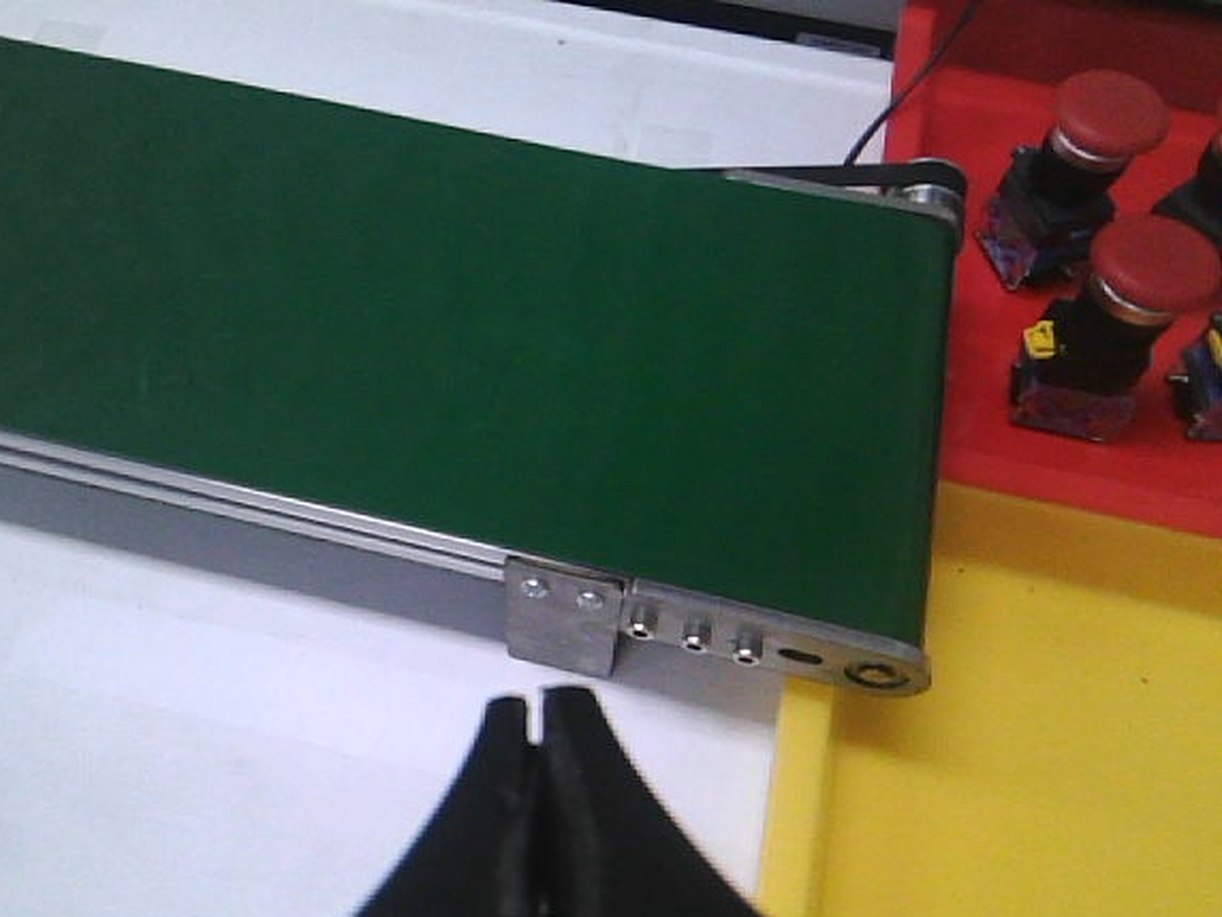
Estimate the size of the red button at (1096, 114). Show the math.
Physical size ≈ 3.6 cm
Edge pixels: (1056, 114), (1167, 114)
Size in the image = 1167 - 1056 = 111 px
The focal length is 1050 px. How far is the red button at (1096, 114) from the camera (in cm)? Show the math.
Depth = focal length * physical size / size in the image = 1050 * 3.6 / 111 = 34.1 cm
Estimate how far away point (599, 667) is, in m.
0.331
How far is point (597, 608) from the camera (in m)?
0.289
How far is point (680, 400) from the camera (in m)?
0.306
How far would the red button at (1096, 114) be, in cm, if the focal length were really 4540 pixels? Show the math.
Depth = focal length * physical size / size in the image = 4540 * 3.6 / 111 = 147.2 cm
